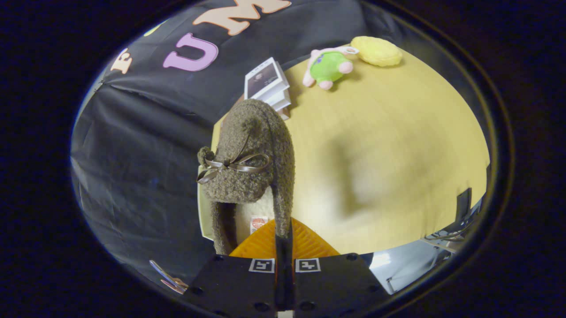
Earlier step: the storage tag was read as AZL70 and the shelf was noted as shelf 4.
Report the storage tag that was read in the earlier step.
Storage tag AZL70

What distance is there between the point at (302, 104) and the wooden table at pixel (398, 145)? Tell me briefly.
Around 0.332 m, point to point.

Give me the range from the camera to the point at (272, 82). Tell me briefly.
Close to 0.389 m.

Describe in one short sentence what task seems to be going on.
A fuzzy brown bag-like item with a bow seems to be being picked up or moved at the table.

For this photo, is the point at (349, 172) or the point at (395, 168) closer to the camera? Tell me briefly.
Closer: the point at (395, 168)

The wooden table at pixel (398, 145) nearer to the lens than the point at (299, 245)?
No.

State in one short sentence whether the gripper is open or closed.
The gripper looks closed.

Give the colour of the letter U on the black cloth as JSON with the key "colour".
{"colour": "purple"}

